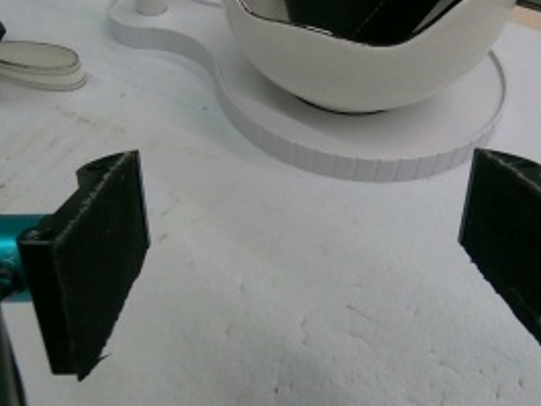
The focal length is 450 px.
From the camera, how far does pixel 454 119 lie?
0.229 metres

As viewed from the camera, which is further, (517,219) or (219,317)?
(219,317)

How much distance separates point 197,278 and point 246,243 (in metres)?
0.026

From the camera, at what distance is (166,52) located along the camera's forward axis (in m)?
0.284

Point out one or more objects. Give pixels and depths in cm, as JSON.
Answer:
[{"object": "strap", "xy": [31, 58], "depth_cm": 24.6}, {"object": "bowl", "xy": [366, 49], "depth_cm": 16.7}]

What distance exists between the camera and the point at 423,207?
208 millimetres

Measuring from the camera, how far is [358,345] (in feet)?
0.541

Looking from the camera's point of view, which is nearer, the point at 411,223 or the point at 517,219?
the point at 517,219

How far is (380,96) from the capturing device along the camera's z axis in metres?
0.188

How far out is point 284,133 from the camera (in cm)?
21.9

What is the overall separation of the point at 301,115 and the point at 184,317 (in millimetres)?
116

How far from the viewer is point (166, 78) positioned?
26.6cm

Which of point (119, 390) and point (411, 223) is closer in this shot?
point (119, 390)

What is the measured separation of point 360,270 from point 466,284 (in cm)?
4.4

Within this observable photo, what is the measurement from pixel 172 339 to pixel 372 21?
0.158m

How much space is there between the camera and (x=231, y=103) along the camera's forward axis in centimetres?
23.3

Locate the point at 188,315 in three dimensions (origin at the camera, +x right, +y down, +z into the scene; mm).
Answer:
(-31, 43, 171)

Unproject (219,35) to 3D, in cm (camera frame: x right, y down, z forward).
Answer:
(-3.1, -10.3, 27.2)
